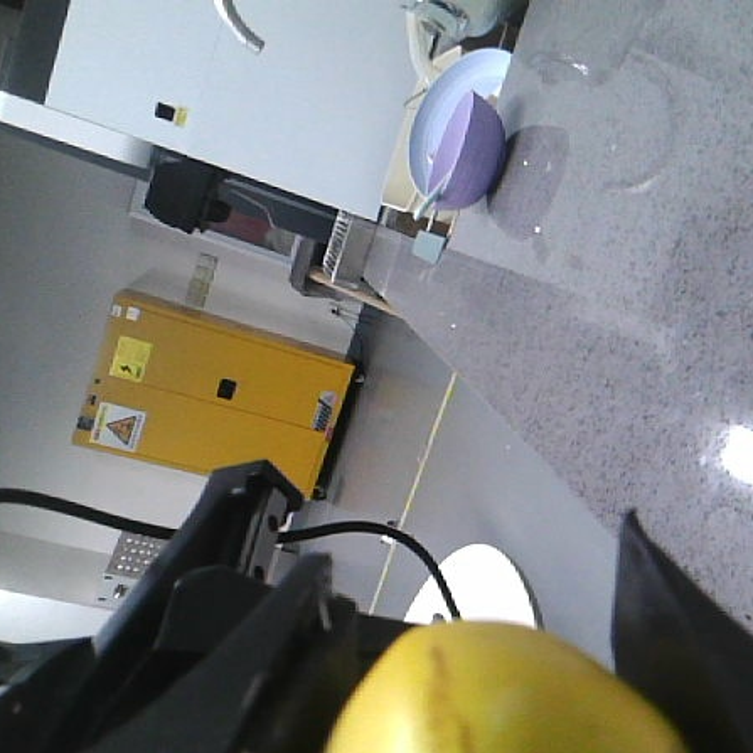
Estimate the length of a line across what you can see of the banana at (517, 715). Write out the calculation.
Real size ~ 3.2 cm
Opposite edges: (341, 715), (661, 715)
Size in the image = 661 - 341 = 320 px
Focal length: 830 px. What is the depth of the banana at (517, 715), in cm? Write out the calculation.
Distance = focal length * real size / size in the image = 830 * 3.2 / 320 = 8.3 cm
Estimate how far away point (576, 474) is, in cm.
51.2
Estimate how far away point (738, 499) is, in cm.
36.3
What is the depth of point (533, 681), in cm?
8.0
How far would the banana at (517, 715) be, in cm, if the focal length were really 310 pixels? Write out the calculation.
Distance = focal length * real size / size in the image = 310 * 3.2 / 320 = 3.1 cm
